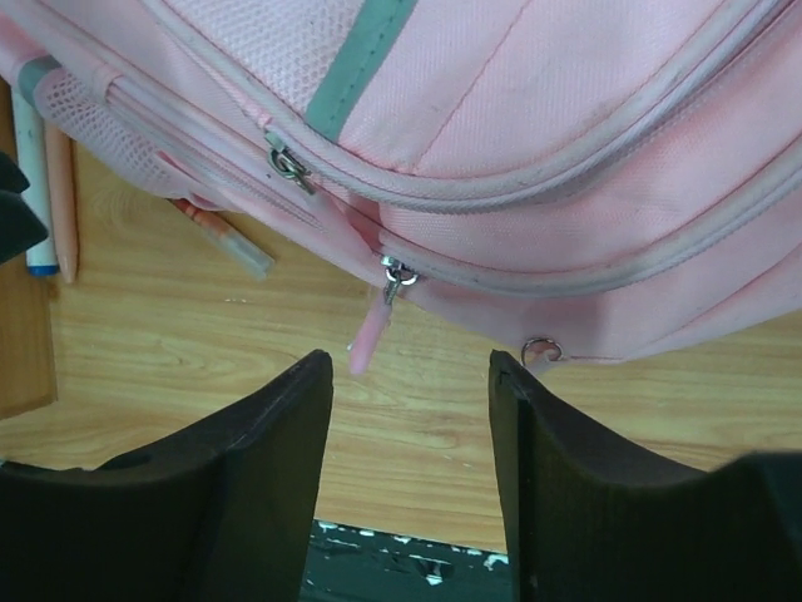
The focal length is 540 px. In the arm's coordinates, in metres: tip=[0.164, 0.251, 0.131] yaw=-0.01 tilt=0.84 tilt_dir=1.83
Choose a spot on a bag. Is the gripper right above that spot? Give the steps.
Bag: pixel (614, 174)
Spot straight below the gripper: (486, 324)
Offset right in the picture ≈ 0.053 m
Offset up in the picture ≈ 0.048 m
Picture right, in the arm's axes = (cos(yaw), sin(yaw)) = (cos(-0.01), sin(-0.01)) = (1.000, -0.010)
Picture up, in the arm's axes = (-sin(yaw), cos(yaw)) = (0.010, 1.000)
Move = offset right × picture right + offset up × picture up = 0.053 × (1.000, -0.010) + 0.048 × (0.010, 1.000) = (0.053, 0.047) m
New position = tip + move = (0.164, 0.251) + (0.053, 0.047) = (0.217, 0.298) m
Distance to move = √(0.053² + 0.047²) = 0.071 m
Lined up (within 0.02 m)? 0.071 ≥ 0.02, so no
